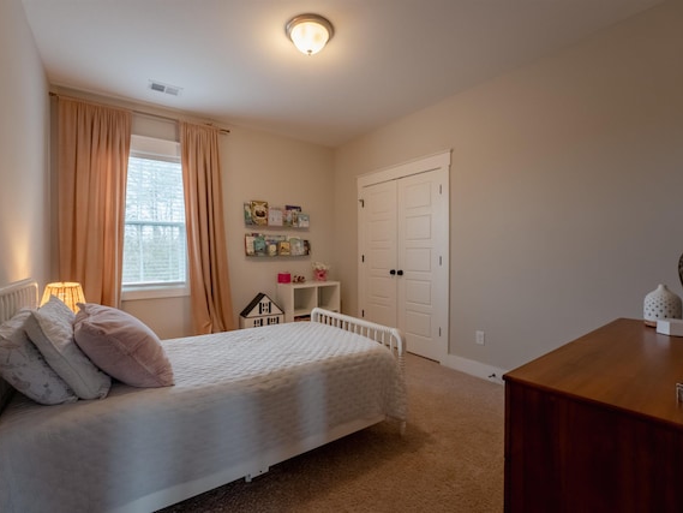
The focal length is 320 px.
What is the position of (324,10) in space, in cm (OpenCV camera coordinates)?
(-11, -158, 203)

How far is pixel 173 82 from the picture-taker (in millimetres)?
2840

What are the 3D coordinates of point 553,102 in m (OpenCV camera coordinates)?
(1.68, -1.22, 2.59)

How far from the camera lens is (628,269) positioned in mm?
2263

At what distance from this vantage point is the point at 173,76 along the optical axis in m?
2.74

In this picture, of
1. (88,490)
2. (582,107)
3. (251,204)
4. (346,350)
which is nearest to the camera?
(88,490)

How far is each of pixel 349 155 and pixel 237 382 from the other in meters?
3.69

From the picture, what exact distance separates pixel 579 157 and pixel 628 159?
286 mm

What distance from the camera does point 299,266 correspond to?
442 cm

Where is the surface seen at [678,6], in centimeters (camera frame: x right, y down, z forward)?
(208, -154, 204)

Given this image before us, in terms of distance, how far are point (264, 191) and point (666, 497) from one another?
4.00 metres

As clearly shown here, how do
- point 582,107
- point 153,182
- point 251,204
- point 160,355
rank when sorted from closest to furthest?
point 160,355 < point 582,107 < point 153,182 < point 251,204

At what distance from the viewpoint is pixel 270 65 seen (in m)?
2.62

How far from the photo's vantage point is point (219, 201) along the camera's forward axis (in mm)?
3586

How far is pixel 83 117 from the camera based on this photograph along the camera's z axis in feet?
9.41

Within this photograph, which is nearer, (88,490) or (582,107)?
(88,490)

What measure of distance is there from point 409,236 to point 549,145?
61.0 inches

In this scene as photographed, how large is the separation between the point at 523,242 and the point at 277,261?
2.81 m

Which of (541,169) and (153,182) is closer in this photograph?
(541,169)

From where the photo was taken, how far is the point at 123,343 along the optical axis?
1333mm

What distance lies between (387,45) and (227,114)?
200cm

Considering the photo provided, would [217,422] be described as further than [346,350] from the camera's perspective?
No

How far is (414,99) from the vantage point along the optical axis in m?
3.30
